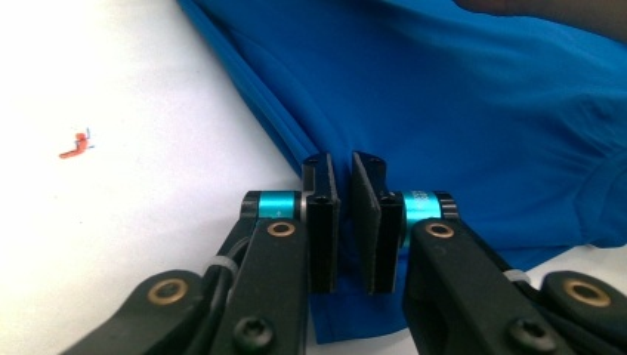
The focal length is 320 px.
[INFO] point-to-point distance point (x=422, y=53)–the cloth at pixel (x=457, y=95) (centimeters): 3.1
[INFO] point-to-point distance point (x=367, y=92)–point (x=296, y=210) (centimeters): 8.9
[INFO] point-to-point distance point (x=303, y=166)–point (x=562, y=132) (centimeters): 16.0
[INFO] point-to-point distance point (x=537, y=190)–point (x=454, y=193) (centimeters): 5.1
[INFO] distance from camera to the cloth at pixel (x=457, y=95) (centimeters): 17.0
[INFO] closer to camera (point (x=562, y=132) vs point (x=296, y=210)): point (x=296, y=210)
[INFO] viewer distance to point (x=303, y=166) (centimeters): 9.8
